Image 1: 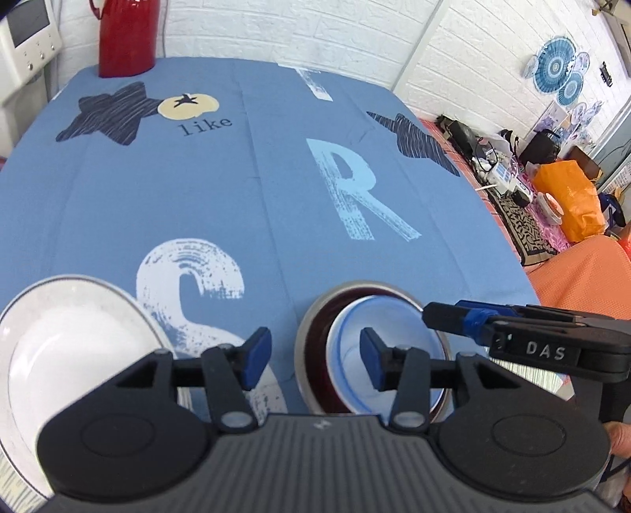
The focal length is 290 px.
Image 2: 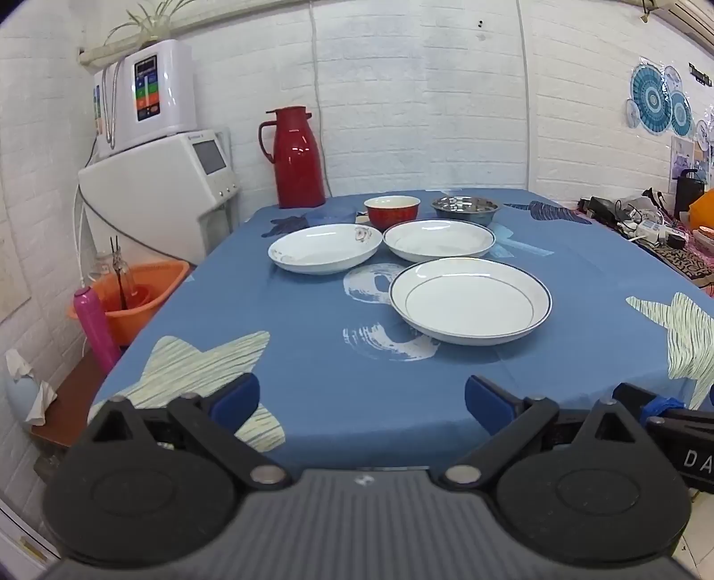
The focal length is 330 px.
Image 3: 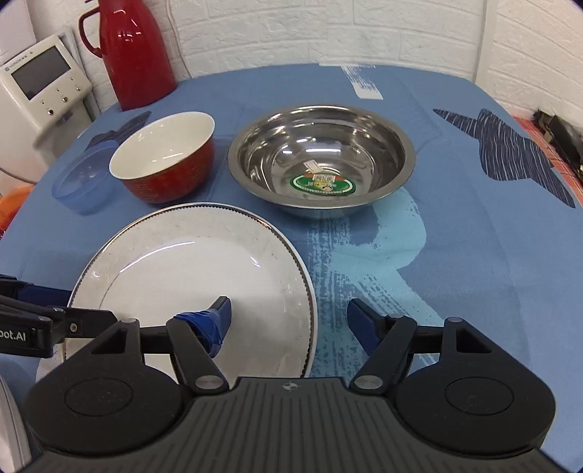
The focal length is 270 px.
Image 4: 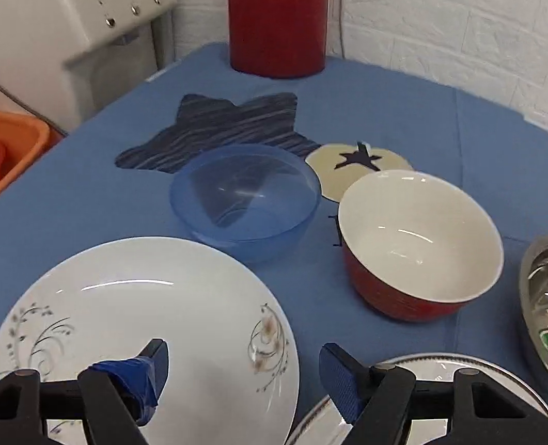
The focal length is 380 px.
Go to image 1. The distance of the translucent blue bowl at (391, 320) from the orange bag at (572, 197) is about 1217 mm.
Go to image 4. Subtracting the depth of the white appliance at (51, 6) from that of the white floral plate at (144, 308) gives -157 mm.
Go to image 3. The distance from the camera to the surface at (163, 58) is 421 mm.
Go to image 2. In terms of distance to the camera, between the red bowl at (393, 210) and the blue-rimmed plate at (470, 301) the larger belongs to the red bowl.
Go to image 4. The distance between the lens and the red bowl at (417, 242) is 266 mm.
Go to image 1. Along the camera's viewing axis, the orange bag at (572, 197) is 886 mm out.
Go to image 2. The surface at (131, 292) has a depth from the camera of 709 mm.
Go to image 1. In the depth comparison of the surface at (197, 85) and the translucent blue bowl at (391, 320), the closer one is the translucent blue bowl at (391, 320).
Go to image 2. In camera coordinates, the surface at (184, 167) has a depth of 698 mm.
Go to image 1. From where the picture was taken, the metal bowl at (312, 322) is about 222 mm away.
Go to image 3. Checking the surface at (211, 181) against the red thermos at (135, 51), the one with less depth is the surface at (211, 181).
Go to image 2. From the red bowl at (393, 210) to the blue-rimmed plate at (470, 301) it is 281 mm.
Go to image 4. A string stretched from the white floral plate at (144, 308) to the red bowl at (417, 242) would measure 193 mm.
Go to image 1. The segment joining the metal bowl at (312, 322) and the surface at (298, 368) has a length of 39 mm.
